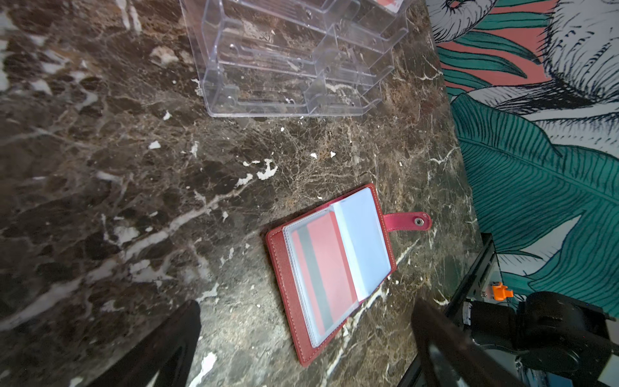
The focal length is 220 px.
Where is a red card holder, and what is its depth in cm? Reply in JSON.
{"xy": [280, 261], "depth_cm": 16.7}
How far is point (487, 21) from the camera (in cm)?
52.1
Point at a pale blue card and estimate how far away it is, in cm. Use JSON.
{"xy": [362, 241], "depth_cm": 23.0}
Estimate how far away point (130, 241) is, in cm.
12.1
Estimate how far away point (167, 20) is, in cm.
15.0
